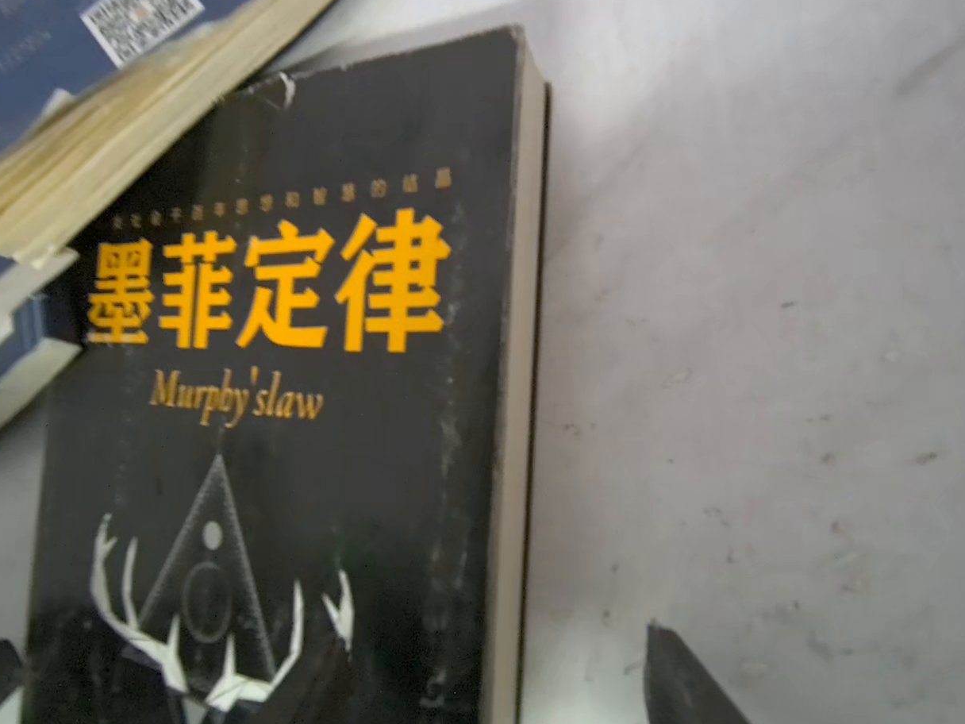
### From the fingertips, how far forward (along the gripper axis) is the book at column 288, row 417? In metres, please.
Roughly 0.041 m

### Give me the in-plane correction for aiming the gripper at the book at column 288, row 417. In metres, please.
0.044 m to the left, 0.021 m up

